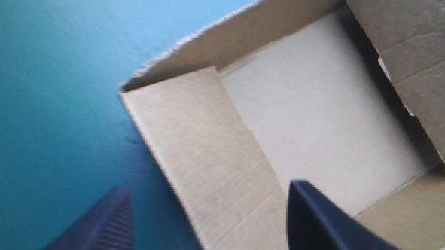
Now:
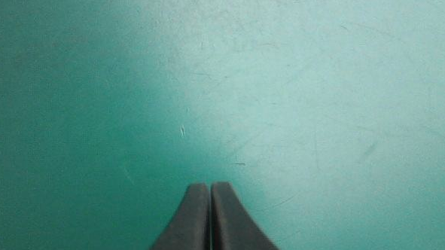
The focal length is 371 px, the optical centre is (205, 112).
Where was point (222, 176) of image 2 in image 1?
out of view
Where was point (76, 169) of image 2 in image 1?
out of view
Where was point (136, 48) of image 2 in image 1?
out of view
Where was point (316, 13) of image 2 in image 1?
out of view
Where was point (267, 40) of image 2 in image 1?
out of view
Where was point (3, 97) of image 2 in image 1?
out of view
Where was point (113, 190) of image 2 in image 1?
out of view
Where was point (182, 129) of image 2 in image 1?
out of view
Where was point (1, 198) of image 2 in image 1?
out of view
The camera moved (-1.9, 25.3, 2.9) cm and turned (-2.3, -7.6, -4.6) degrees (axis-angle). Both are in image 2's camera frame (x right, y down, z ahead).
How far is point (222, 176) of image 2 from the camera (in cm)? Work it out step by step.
In image 1: out of view, so can't triangulate
Depth ≈ 28.4 cm
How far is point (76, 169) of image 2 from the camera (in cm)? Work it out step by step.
In image 1: out of view, so can't triangulate
Depth ≈ 28.7 cm
